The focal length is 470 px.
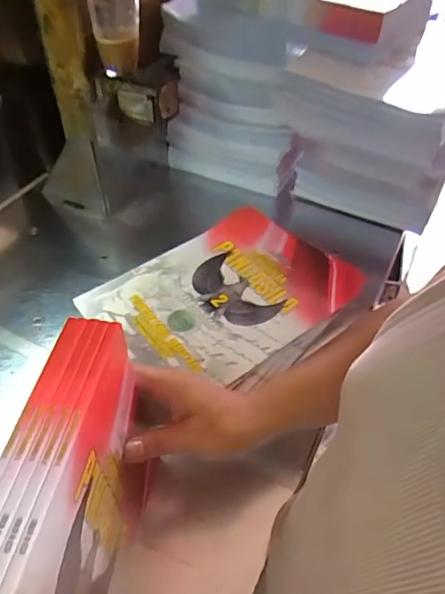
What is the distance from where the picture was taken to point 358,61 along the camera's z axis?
600mm

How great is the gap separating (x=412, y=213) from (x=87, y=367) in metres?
0.539

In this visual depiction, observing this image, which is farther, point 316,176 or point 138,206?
point 138,206

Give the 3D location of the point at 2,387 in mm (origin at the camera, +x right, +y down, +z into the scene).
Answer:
(-252, 103, 540)

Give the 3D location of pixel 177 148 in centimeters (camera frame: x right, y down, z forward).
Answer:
(-7.5, -24.9, 79.1)

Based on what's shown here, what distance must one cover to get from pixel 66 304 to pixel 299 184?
39.1 centimetres

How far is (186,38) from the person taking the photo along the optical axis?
69.7 cm

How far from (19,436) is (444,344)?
24.2 cm

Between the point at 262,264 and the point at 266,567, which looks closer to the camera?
the point at 266,567

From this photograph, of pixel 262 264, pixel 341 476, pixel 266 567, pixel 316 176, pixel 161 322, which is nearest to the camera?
pixel 341 476

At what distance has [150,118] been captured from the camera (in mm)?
655

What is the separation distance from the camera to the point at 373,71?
0.607 m

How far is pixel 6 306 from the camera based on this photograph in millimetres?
627

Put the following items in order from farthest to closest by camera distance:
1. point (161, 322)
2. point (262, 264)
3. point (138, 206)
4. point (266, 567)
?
point (138, 206)
point (262, 264)
point (161, 322)
point (266, 567)

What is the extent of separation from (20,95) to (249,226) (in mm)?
381

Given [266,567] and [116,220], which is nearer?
[266,567]

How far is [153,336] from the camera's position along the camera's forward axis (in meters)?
0.554

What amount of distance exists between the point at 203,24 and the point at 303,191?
0.282 m

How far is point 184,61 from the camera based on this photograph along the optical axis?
0.719 metres

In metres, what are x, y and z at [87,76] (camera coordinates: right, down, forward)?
(-0.189, -0.308, 0.661)

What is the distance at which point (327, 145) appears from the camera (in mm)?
678

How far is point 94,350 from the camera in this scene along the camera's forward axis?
0.321 metres

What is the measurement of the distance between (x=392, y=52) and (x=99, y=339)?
21.44 inches
